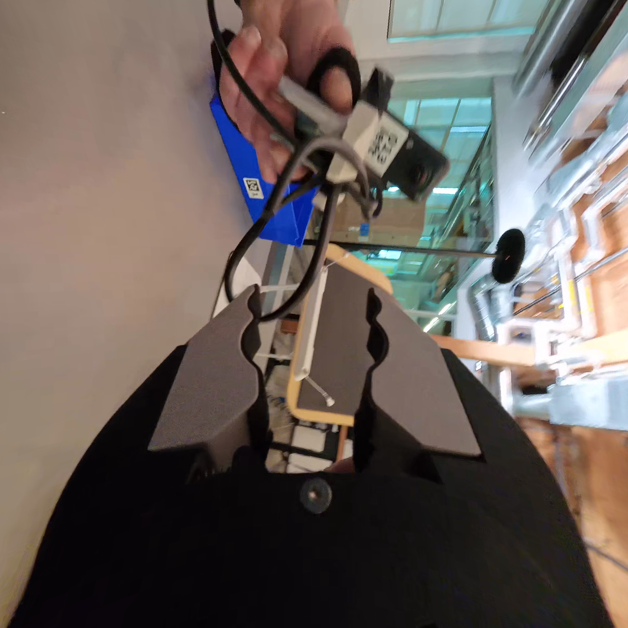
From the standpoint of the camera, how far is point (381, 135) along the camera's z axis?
241 millimetres

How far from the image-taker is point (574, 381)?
214.9 cm

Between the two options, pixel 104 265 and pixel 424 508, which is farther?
pixel 104 265

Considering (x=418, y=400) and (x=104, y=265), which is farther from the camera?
(x=104, y=265)

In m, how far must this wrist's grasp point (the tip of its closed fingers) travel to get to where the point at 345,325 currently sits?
0.381

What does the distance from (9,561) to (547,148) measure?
476.7 cm

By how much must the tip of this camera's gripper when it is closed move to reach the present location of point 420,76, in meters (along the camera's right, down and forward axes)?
(1.665, -3.714, 3.981)

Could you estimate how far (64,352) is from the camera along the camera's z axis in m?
0.239

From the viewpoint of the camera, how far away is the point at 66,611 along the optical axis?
0.037 m

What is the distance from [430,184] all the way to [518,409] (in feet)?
11.250

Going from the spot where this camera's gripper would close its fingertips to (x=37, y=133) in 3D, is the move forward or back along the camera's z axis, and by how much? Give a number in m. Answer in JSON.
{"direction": "forward", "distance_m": 0.049}

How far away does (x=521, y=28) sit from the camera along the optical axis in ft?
12.258

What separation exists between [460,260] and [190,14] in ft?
16.266

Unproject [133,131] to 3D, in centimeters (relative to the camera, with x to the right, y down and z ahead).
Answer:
(-19.0, -19.2, 27.8)

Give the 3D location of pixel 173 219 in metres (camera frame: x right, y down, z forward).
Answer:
(-0.186, -0.125, 0.348)

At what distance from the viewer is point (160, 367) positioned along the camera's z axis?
8.2 cm

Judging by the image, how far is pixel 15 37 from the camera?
0.184 metres

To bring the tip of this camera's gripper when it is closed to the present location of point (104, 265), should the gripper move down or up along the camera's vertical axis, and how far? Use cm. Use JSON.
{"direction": "up", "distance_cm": 3.4}

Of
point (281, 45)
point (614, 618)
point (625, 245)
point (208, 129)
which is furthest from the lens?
point (625, 245)

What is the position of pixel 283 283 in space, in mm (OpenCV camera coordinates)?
(-97, -98, 836)

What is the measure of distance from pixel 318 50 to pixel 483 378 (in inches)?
173.60

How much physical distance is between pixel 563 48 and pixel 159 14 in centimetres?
568.6

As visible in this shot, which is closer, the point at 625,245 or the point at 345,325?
the point at 345,325

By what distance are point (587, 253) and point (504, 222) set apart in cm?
88.7

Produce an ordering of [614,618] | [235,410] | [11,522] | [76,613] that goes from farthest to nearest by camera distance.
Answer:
[614,618] > [11,522] > [235,410] > [76,613]

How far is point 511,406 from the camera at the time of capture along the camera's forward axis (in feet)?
9.086

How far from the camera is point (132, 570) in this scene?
4.1 cm
